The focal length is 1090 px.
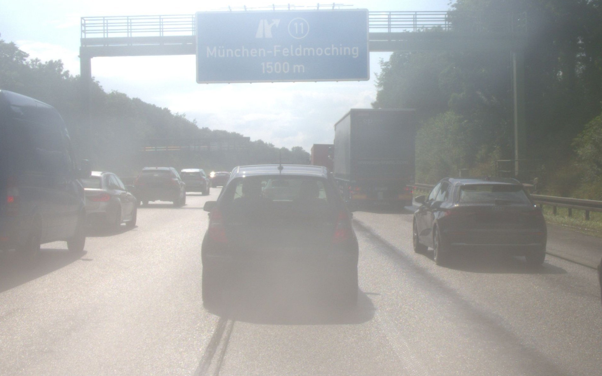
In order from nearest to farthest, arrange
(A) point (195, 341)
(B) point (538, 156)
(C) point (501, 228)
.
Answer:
(A) point (195, 341) → (C) point (501, 228) → (B) point (538, 156)

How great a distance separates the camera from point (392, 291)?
1370cm

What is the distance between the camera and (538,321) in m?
11.3

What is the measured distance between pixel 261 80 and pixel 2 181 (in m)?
35.6

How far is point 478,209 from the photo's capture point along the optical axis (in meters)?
16.8

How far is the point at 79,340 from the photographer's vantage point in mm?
9797

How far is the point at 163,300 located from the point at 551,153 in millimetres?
45110

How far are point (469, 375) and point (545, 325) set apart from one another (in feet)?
9.11

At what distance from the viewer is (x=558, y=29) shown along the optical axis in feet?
191

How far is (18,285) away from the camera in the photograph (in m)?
14.6

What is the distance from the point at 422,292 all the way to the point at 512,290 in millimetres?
1214

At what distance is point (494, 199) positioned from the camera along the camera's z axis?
1684 centimetres

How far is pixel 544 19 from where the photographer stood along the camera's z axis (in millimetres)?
57638

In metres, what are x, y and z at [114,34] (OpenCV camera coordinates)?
(-8.64, -7.06, 50.50)

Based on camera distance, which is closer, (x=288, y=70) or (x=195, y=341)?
(x=195, y=341)

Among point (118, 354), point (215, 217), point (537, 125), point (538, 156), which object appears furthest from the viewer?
point (537, 125)

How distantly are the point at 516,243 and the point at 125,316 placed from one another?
7.48 m

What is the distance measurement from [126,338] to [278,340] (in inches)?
53.3

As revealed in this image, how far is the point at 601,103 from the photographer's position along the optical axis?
52.9 meters

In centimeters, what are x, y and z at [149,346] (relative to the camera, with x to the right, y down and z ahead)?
(-130, 135, 937)

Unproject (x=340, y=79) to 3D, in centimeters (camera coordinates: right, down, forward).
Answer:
(184, -497, 5036)

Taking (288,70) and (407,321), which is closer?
(407,321)

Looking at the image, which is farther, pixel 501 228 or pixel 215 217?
pixel 501 228
